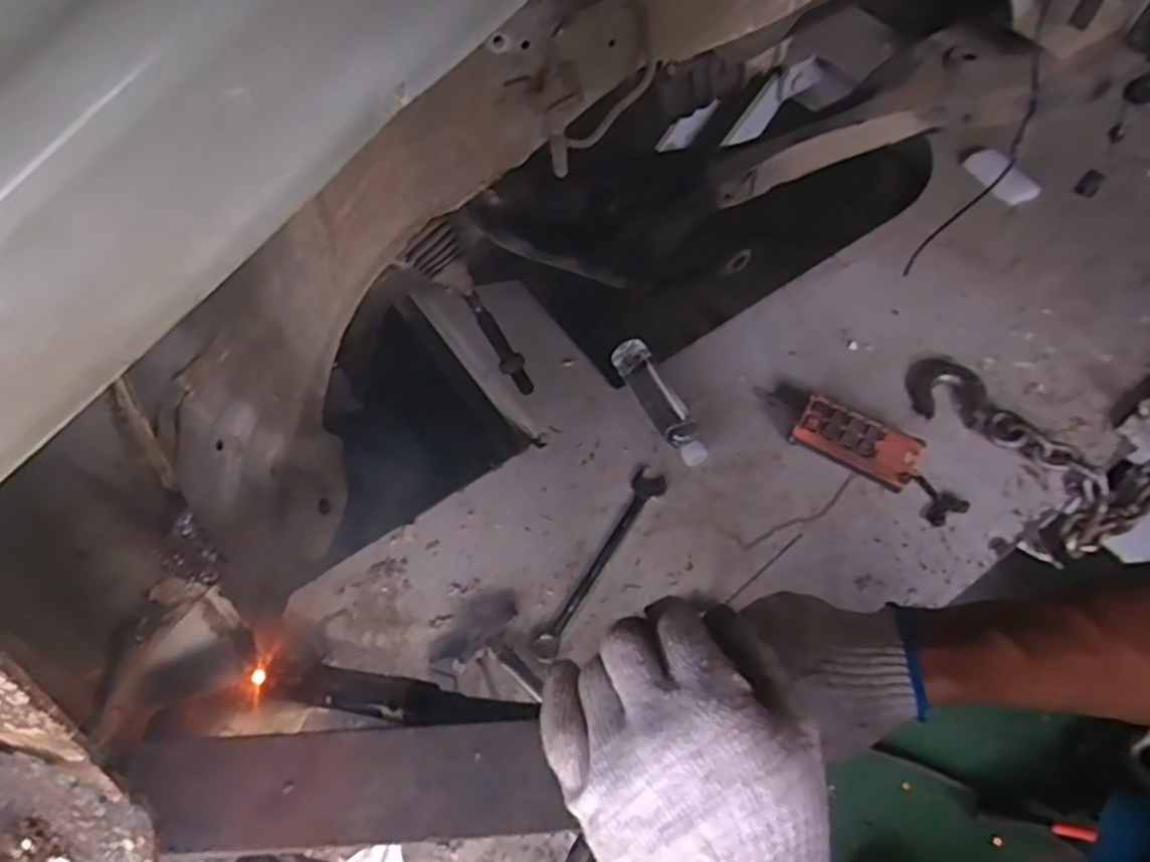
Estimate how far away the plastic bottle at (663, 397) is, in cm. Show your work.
Opposite edges: (621, 343), (701, 462)
Actual size across the line of sight: about 20.8 cm
Size in the image = sqrt((701 - 621)^2 + (462 - 343)^2) = 143 px
Focal length: about 720 px
Distance from the camera = focal length * actual size / size in the image = 720 * 20.8 / 143 = 104.7 cm
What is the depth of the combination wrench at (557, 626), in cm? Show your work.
Opposite edges: (653, 475), (545, 658)
Actual size across the line of sight: about 27.9 cm
Size in the image = sqrt((653 - 545)^2 + (658 - 475)^2) = 212 px
Distance from the camera = focal length * actual size / size in the image = 720 * 27.9 / 212 = 94.8 cm
